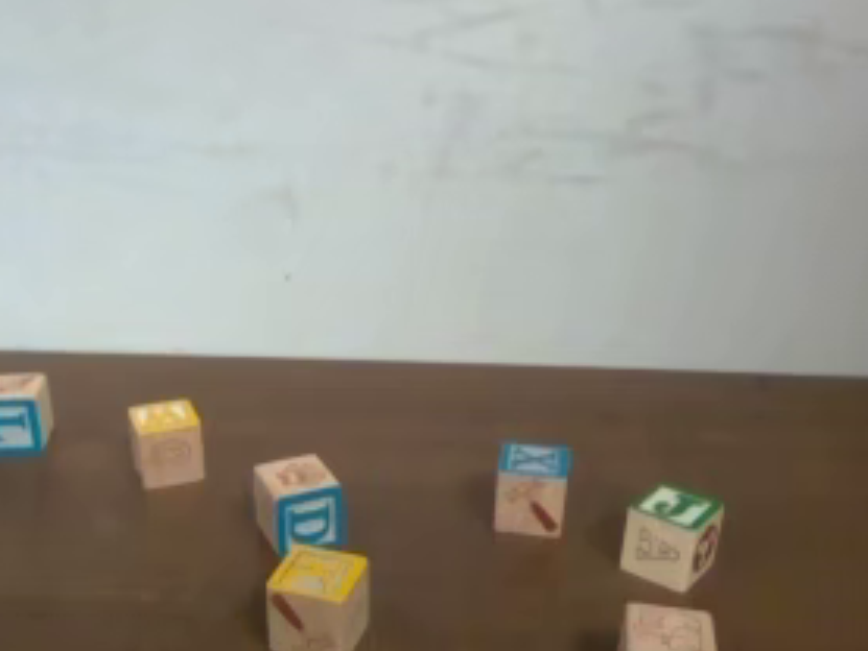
gripper opening for the green-faced cube at (675, 517):
4 centimeters.
closer to viewer the blue-faced cube at (10, 405) vs the green-faced cube at (675, 517):
The green-faced cube.
